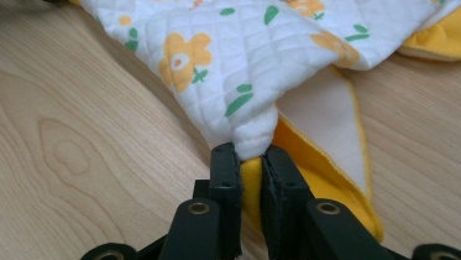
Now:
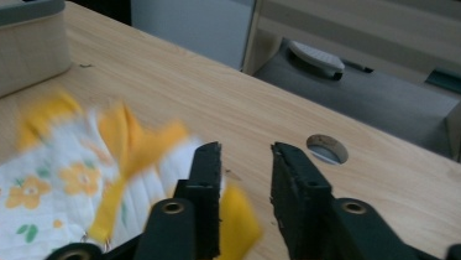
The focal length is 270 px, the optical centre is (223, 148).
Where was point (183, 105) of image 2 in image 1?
out of view
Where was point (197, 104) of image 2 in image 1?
out of view
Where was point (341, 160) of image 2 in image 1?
out of view
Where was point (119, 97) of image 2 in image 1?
out of view
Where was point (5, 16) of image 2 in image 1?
out of view
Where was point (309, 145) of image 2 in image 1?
out of view
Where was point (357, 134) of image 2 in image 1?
out of view
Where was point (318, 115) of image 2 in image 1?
out of view
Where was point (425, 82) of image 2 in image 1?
out of view
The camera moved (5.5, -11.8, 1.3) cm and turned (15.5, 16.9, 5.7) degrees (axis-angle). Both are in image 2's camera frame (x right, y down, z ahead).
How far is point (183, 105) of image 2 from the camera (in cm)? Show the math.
In image 1: out of view, so can't triangulate
Depth ≈ 32.8 cm
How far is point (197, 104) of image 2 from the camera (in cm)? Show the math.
In image 1: out of view, so can't triangulate
Depth ≈ 33.5 cm
